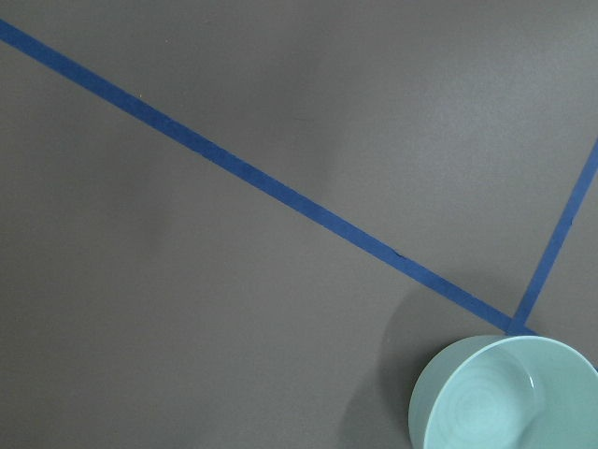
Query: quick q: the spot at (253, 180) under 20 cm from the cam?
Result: no
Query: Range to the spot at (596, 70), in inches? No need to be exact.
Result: 12 in
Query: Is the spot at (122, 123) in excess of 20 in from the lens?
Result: no
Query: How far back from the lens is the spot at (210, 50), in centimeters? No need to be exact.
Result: 25 cm
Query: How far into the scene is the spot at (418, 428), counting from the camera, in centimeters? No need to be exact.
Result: 24 cm
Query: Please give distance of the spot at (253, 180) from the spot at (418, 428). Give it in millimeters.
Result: 169 mm
